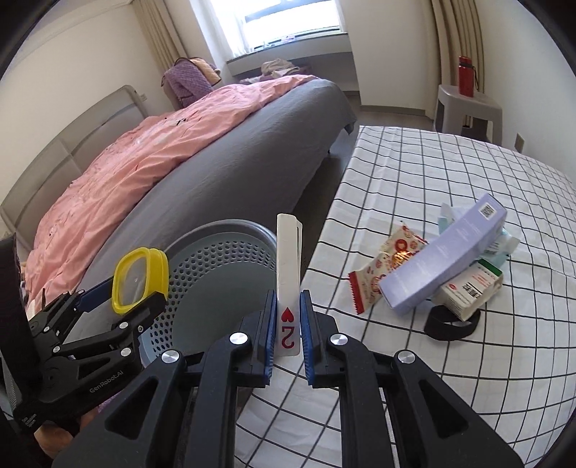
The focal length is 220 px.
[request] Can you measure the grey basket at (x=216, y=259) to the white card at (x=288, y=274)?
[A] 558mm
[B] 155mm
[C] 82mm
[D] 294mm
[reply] D
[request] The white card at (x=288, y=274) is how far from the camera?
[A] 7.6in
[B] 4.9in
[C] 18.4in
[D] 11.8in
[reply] B
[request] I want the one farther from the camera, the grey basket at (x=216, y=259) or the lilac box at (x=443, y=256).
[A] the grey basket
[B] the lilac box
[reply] A
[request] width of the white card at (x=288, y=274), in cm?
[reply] 1.3cm
